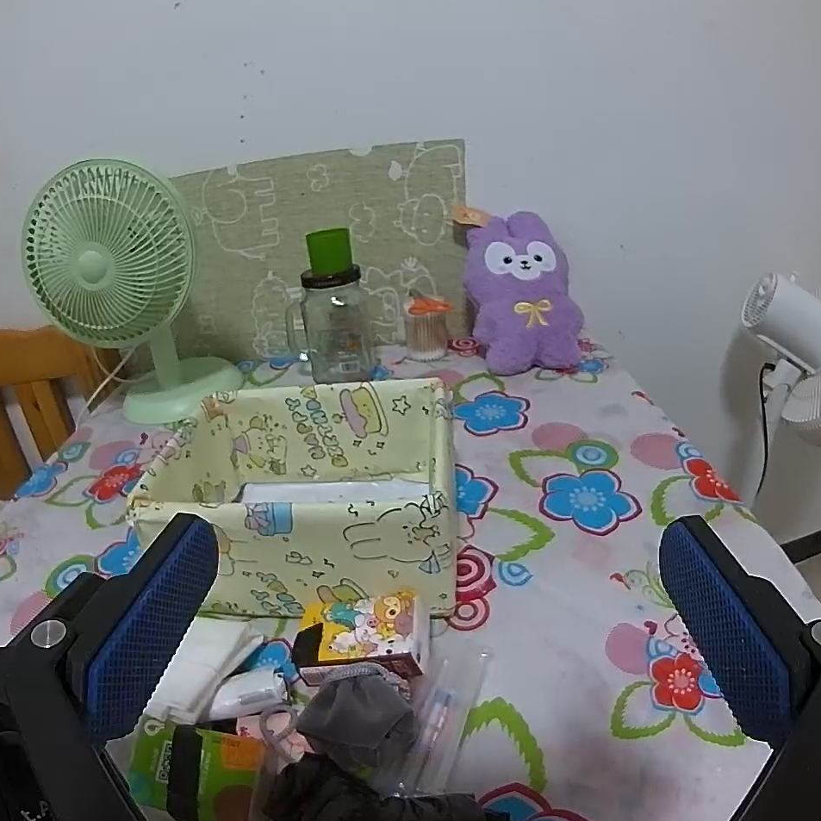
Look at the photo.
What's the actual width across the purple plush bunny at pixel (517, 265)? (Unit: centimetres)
about 11.8 centimetres
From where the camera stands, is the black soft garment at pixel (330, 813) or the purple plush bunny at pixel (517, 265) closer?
the black soft garment
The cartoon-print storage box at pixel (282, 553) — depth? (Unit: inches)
about 10.9 inches
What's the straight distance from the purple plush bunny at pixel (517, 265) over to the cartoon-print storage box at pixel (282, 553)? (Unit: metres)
about 0.464 metres
